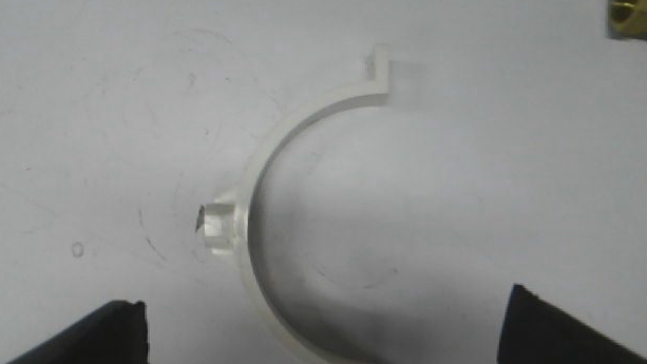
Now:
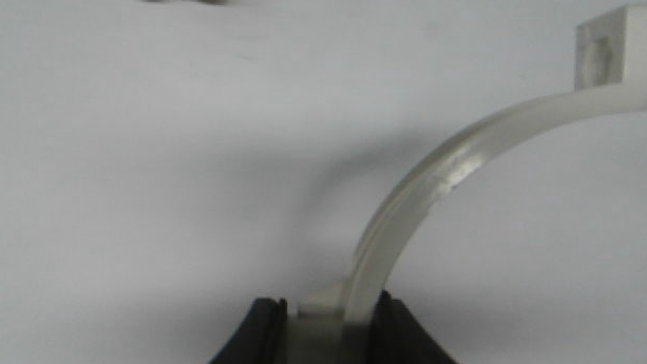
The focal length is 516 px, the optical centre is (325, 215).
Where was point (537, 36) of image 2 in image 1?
out of view
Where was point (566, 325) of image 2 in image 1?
out of view
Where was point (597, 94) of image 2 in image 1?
moved
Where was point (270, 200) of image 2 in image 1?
out of view
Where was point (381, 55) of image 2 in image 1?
out of view
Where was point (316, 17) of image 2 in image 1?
out of view
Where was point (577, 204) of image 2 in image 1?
out of view
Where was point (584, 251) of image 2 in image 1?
out of view
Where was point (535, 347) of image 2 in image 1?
out of view
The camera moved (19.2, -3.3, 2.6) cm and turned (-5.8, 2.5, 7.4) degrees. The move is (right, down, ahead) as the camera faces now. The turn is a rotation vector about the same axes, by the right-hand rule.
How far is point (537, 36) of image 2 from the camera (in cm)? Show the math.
Match in image 1: out of view, so can't triangulate
Depth by eye ≈ 23.1 cm
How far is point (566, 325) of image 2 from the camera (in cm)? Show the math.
Match in image 1: out of view, so can't triangulate
Depth by eye ≈ 23.4 cm
